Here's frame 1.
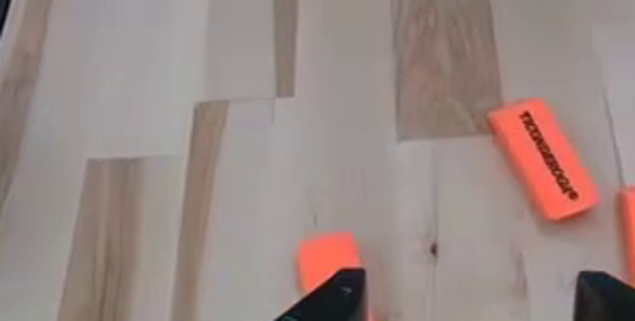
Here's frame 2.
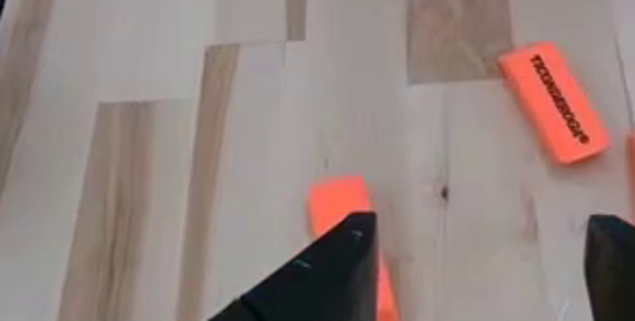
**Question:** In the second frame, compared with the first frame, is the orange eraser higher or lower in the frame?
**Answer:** Higher

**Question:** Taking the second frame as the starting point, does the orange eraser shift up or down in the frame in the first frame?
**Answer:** Down

